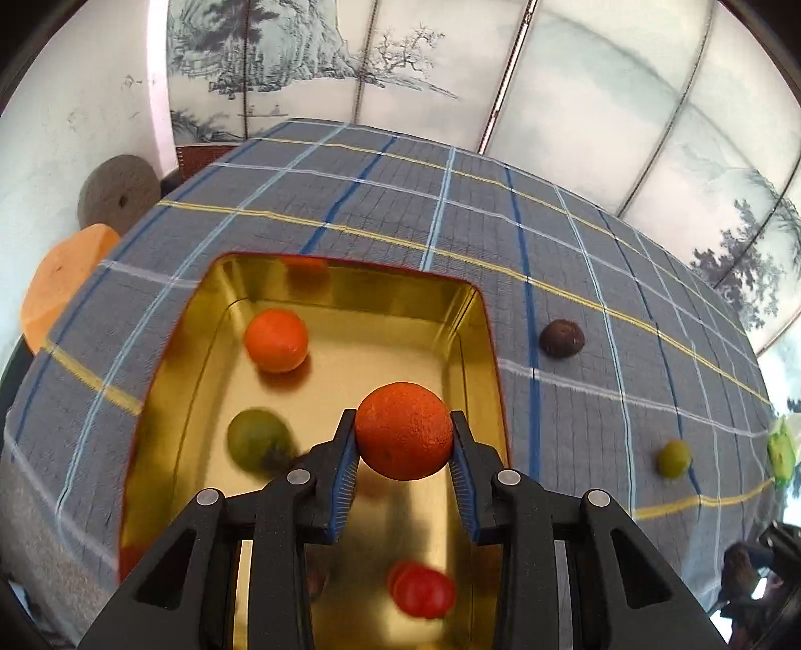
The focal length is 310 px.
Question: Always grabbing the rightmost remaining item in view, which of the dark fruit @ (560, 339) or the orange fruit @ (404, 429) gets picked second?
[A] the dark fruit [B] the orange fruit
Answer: [B] the orange fruit

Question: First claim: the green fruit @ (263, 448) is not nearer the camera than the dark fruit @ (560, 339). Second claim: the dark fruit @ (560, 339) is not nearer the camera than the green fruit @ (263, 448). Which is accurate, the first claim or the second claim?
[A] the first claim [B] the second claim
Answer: [B] the second claim

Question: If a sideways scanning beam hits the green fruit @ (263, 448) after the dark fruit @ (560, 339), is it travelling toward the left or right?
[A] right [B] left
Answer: [B] left

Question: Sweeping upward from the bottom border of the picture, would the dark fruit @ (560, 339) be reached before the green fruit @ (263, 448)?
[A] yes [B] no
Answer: [B] no

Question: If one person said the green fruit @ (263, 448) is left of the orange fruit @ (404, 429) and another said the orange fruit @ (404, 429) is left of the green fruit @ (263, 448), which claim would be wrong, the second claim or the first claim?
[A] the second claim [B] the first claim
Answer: [A] the second claim

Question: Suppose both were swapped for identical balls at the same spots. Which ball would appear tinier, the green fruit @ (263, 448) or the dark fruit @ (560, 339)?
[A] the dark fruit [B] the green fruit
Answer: [A] the dark fruit

